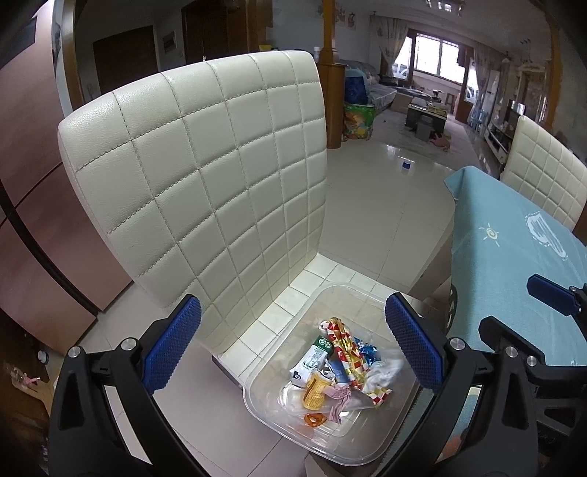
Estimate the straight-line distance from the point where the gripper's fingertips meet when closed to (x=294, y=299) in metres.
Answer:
0.43

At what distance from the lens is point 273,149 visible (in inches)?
12.42

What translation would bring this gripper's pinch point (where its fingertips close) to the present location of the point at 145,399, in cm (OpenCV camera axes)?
(-4.1, 1.1, -9.0)

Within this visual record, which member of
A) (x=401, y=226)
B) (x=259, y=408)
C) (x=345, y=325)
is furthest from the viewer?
(x=401, y=226)

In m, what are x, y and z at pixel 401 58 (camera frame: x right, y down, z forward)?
(2.634, -4.317, 3.764)

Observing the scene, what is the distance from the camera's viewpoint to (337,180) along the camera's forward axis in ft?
5.71

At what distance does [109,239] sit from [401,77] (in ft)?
20.55

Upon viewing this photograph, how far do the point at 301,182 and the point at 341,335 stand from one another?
0.30m

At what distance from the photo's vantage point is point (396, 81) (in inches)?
163.38

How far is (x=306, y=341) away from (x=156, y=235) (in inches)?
14.58

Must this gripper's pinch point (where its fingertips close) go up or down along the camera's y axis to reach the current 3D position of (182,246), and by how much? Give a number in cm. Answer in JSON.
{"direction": "up", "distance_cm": 2.2}

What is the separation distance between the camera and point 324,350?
388mm

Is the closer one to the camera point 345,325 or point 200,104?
point 200,104

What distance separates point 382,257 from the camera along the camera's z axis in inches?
47.64

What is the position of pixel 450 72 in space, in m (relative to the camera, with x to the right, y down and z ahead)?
(3.752, -3.895, 3.291)

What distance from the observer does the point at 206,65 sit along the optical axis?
0.20 meters

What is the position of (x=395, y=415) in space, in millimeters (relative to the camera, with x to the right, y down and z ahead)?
(204, 357, 308)

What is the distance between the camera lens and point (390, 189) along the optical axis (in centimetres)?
165.9

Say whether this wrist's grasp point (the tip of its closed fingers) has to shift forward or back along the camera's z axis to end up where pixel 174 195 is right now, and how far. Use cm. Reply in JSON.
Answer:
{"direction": "forward", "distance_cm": 8.5}

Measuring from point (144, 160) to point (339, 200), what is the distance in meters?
1.47

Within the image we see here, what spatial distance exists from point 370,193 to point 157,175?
162.3cm

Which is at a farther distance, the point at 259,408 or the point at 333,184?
the point at 333,184

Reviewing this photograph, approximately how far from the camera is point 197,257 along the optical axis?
0.27 m

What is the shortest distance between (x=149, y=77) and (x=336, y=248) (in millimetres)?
1202

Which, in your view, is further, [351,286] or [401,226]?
[401,226]

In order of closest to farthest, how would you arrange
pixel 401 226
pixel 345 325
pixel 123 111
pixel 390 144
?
pixel 123 111
pixel 345 325
pixel 401 226
pixel 390 144

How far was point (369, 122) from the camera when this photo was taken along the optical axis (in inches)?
87.28
